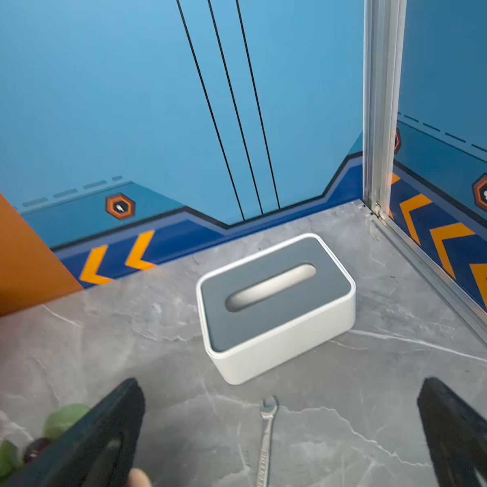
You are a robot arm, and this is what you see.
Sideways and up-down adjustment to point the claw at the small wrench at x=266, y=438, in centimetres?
Left by 1.6 centimeters, down by 20.0 centimeters
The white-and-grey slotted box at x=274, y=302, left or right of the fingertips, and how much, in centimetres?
Left by 0.8 centimeters
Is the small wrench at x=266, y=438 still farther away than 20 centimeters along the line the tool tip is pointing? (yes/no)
No
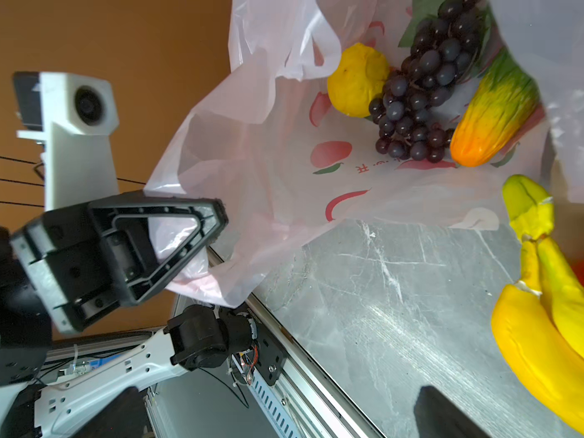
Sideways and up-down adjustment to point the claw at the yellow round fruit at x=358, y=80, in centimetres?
Right by 9.2 centimeters, up by 9.8 centimeters
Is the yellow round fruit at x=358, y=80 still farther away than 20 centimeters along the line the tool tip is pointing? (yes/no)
Yes
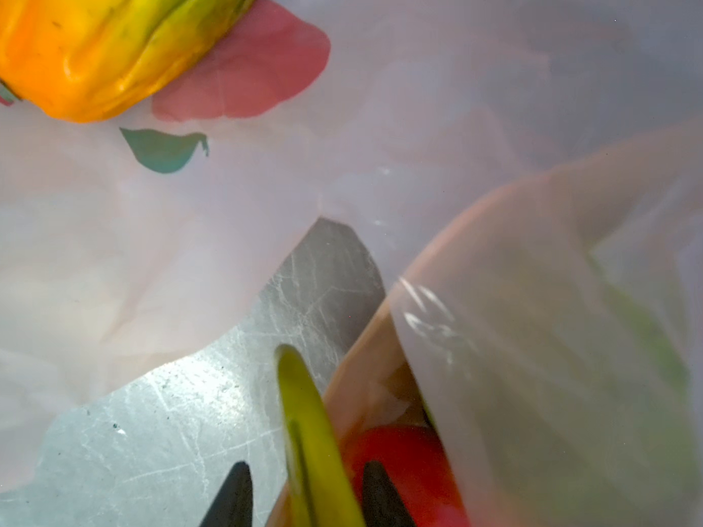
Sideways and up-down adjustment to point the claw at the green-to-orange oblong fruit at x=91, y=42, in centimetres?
Left by 4.6 centimeters, up by 9.8 centimeters
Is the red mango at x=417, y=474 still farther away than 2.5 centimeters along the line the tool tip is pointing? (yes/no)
No
